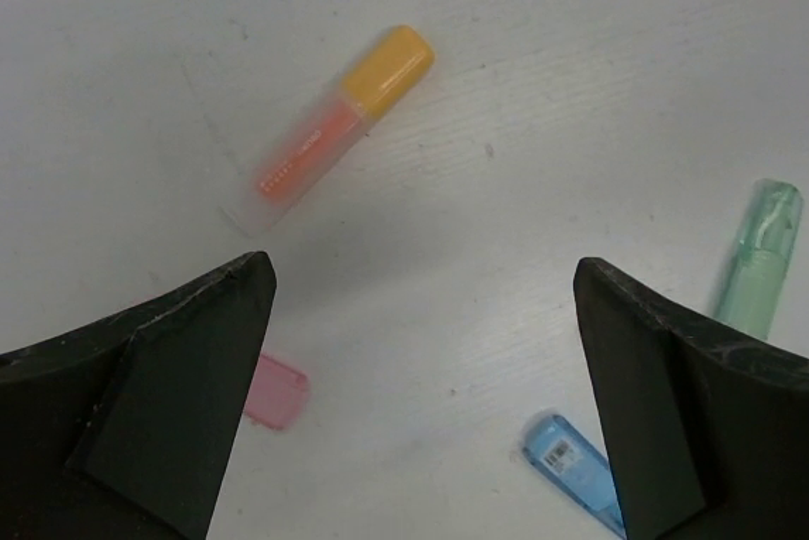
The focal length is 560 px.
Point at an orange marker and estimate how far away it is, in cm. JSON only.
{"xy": [342, 129], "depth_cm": 24.9}
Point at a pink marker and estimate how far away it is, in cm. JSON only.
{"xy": [278, 392], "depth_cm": 25.1}
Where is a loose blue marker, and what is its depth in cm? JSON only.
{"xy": [572, 468], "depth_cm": 26.3}
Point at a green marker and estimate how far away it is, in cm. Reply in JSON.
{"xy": [761, 259], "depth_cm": 27.5}
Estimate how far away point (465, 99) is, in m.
0.270
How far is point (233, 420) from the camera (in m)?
0.125
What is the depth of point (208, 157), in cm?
25.8
